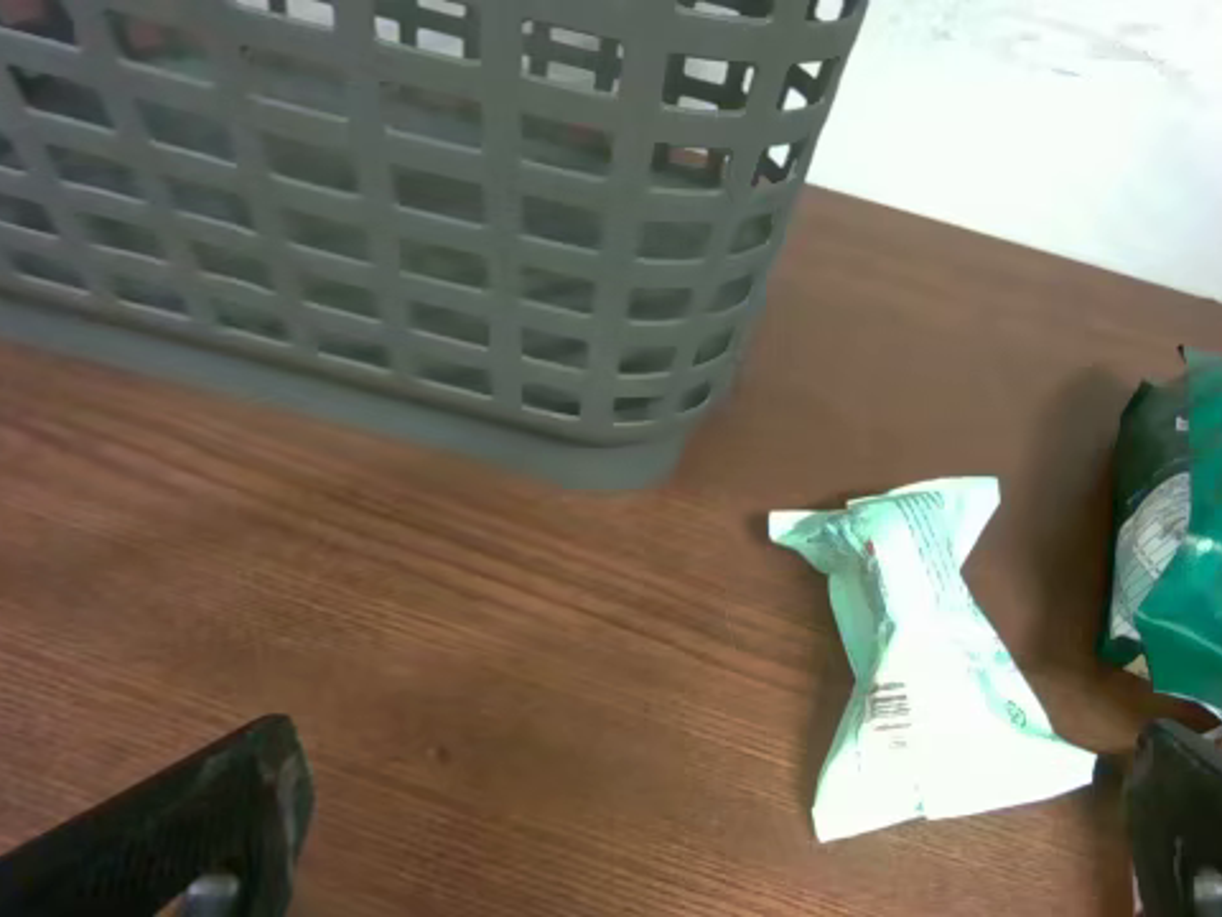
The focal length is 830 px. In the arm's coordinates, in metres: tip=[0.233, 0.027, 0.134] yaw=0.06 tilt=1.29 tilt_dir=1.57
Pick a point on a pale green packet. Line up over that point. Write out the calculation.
Pale green packet: pixel (922, 655)
Where the gripper would land: below the picture
Error right in the picture ≈ 0.081 m
Error up in the picture ≈ 0.096 m
Picture right, in the arm's axes = (cos(yaw), sin(yaw)) = (cos(0.06), sin(0.06)) = (0.998, 0.060)
Picture up, in the arm's axes = (-sin(yaw), cos(yaw)) = (-0.060, 0.998)
Move = error right × picture right + error up × picture up = 0.081 × (0.998, 0.060) + 0.096 × (-0.060, 0.998) = (0.075, 0.101) m
Goal = tip + move = (0.233, 0.027) + (0.075, 0.101) = (0.308, 0.128) m
Distance to move = √(0.075² + 0.101²) = 0.126 m
Lined up already (within 0.02 m)? 0.126 ≥ 0.02, so no
